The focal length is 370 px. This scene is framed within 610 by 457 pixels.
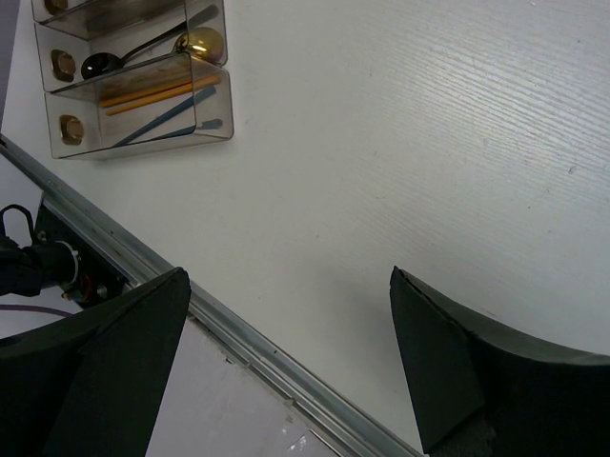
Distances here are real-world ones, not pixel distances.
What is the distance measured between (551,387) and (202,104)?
1.213 ft

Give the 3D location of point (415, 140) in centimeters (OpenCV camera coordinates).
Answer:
(9.6, -8.2, 32.5)

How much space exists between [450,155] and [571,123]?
0.086m

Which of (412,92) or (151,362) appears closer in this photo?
(151,362)

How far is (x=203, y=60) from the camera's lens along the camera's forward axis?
366 millimetres

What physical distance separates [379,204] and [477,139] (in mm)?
97

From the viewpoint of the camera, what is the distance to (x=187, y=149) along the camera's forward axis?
0.440 meters

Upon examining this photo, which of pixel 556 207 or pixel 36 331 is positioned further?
pixel 556 207

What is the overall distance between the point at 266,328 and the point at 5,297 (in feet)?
1.754

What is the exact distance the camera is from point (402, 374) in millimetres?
354

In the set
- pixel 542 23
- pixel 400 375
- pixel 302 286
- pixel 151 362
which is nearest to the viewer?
pixel 151 362

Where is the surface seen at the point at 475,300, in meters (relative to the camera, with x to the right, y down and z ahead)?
(0.145, 0.057, 0.318)

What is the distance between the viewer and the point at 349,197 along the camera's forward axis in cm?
35.7

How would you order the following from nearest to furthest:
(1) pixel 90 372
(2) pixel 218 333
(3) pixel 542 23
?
1. (1) pixel 90 372
2. (3) pixel 542 23
3. (2) pixel 218 333

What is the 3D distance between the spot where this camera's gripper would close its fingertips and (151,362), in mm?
59

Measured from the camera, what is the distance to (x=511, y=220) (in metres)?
0.298

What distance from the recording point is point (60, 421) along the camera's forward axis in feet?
0.233

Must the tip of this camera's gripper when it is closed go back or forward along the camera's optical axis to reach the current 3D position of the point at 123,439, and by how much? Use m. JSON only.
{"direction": "back", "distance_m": 0.054}

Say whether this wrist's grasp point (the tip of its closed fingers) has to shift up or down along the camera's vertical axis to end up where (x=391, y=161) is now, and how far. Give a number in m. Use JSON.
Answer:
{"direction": "up", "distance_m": 0.082}

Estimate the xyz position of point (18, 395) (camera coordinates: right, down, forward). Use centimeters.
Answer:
(-4.7, 2.6, 6.0)

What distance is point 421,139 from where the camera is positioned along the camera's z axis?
12.68 inches

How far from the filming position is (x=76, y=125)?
18.76 inches

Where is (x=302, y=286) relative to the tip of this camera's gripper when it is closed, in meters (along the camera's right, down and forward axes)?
(0.003, 0.038, 0.242)

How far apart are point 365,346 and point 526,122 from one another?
0.790 ft

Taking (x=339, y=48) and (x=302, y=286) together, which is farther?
(x=302, y=286)

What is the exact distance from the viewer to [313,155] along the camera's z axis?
36.9cm

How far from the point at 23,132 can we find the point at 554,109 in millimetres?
707
